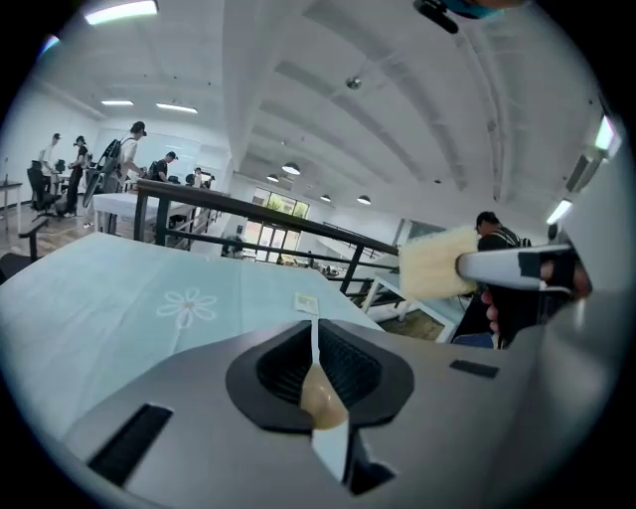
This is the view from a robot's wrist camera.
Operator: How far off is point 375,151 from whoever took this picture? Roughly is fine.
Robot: Approx. 398 centimetres
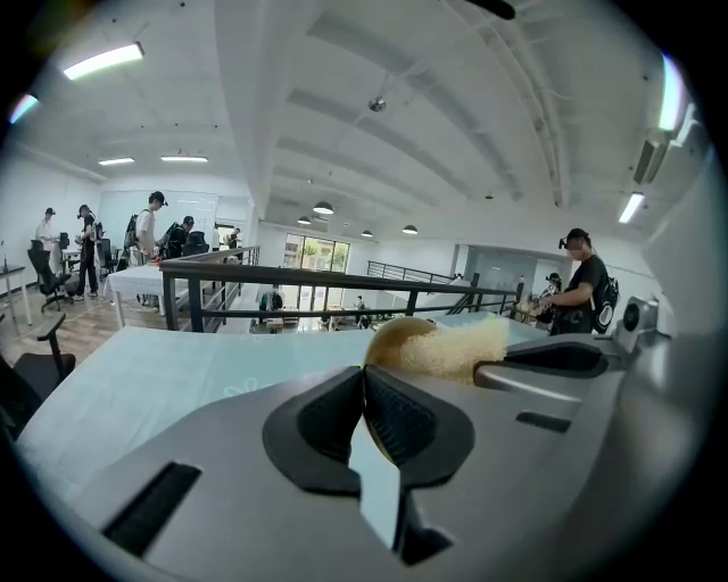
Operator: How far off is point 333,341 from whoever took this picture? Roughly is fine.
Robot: Approx. 72 centimetres
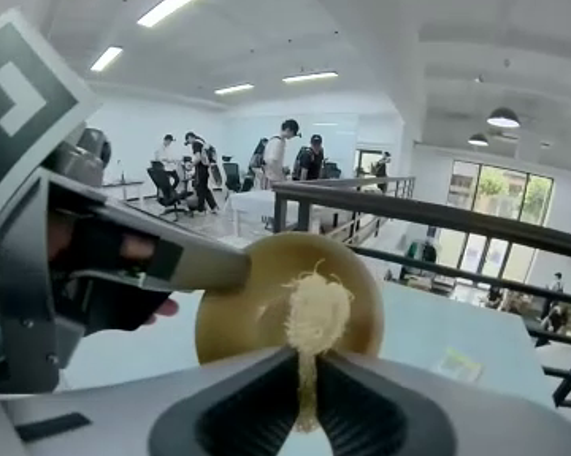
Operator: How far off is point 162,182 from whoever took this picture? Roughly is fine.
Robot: Approx. 402 centimetres
